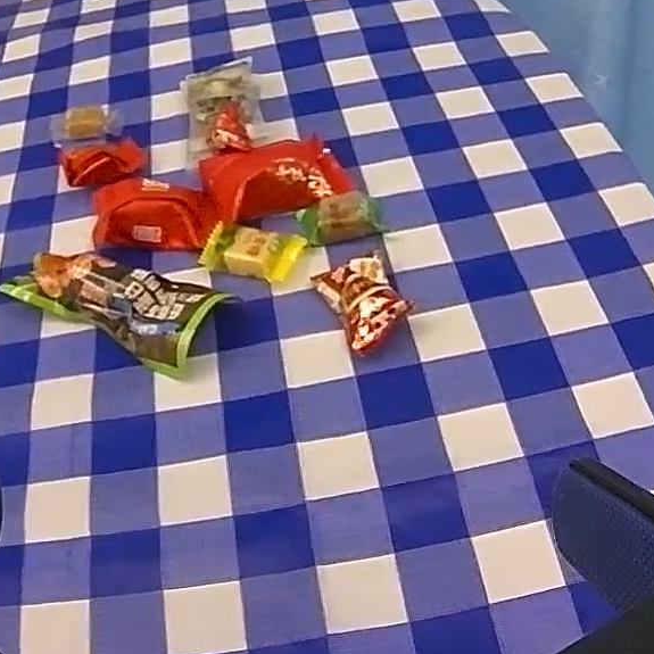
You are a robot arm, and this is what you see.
Which way across the photo must the red pouch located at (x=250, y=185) be dragged so that it reaches the green packet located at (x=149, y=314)? Select right or left.
A) right
B) left
Answer:
B
With fingers that open to 0.055 metres, is the red pouch too wide for the gripper to close around it?
A) No
B) Yes
Answer:
A
Relative to the red pouch, is the green packet up or down in the image?
A) up
B) down
Answer:
B
